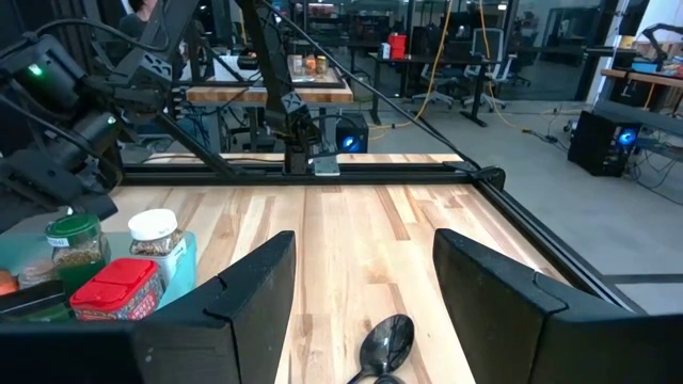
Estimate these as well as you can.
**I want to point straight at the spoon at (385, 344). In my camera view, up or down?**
down

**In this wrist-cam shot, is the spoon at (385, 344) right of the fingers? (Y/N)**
Y

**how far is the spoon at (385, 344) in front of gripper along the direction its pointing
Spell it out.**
seventeen centimetres

